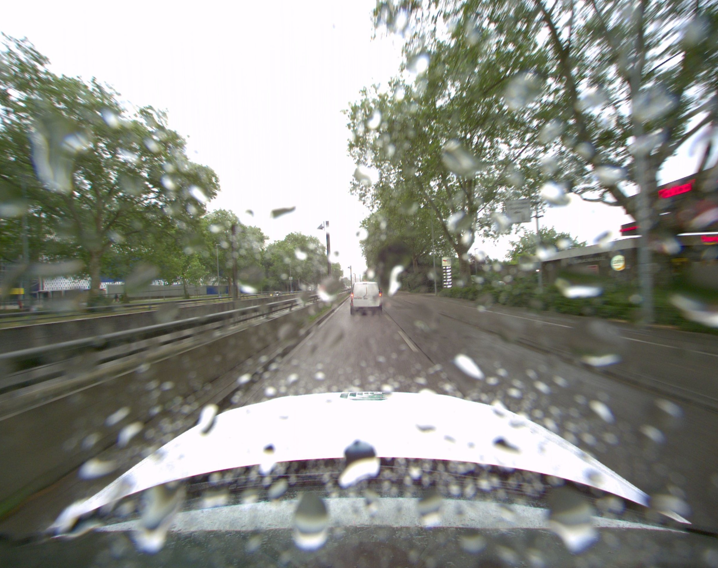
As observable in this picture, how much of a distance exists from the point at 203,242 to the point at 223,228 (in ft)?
105

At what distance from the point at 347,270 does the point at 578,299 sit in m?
9.89

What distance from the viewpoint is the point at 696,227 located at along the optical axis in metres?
21.8

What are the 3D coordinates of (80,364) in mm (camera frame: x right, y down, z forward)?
(-9937, 2835, 10175)

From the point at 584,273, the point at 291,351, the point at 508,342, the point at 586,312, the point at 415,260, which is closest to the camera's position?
the point at 291,351

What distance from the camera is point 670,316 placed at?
7806 millimetres

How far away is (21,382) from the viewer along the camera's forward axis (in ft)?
27.4

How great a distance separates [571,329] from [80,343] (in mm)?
16209

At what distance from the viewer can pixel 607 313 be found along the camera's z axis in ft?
31.8

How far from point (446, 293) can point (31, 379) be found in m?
27.3

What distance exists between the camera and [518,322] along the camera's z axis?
9870mm

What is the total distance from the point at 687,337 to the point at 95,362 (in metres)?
17.9

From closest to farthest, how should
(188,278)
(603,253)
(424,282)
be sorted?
(603,253), (424,282), (188,278)

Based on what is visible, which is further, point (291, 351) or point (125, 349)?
point (125, 349)

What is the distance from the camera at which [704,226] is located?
21548mm

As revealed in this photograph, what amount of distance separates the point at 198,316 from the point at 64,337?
7931 millimetres

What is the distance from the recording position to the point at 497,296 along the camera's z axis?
1790 cm

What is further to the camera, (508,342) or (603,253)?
(603,253)

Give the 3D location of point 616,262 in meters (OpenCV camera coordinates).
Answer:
(21.92, -1.83, 24.17)

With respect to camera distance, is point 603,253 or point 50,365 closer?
point 50,365

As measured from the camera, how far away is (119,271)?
42095 mm

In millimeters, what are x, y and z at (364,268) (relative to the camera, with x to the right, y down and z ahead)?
(286, -807, 14759)

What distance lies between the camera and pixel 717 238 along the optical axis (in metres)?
21.9
